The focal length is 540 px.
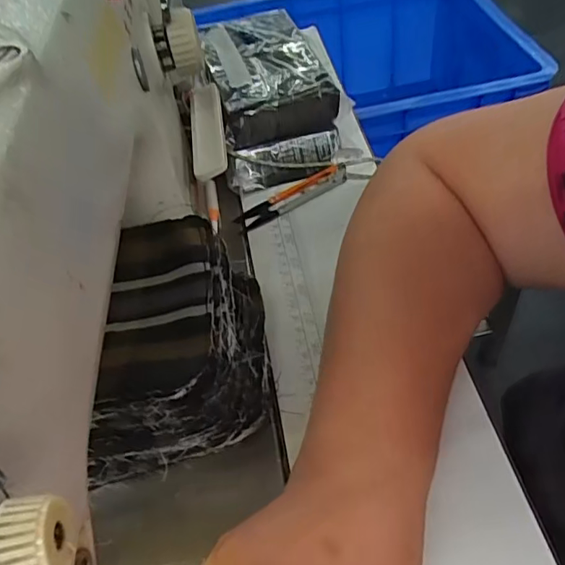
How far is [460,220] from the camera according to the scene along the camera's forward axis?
29.1 centimetres

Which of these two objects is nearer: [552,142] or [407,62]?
[552,142]

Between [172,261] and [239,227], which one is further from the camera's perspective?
[239,227]

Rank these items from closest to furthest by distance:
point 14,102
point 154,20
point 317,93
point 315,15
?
point 14,102 → point 154,20 → point 317,93 → point 315,15

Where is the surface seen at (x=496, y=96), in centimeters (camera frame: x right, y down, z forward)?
(23.8, -20.7, 60.1)

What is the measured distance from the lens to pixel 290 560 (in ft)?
0.703

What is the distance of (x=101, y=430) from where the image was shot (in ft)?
0.849

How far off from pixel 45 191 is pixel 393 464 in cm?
18.1

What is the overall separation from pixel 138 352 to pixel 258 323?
0.085 meters

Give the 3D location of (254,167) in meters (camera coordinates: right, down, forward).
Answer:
(-0.022, -0.092, 0.432)

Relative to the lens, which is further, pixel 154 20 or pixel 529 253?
pixel 154 20

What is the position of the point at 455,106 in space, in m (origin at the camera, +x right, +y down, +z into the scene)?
(0.192, -0.195, 0.597)

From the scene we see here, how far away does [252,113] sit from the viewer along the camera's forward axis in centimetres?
41.1

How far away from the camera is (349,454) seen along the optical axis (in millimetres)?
246

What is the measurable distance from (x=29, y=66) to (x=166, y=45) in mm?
182

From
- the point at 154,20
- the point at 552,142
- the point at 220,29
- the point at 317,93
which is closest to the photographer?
the point at 552,142

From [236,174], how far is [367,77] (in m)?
0.486

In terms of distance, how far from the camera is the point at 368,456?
0.243 meters

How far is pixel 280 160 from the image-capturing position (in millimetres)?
436

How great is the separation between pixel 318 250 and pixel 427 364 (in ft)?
0.488

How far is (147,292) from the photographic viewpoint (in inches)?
11.81

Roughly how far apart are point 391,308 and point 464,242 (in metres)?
0.053

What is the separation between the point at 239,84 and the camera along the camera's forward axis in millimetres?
424
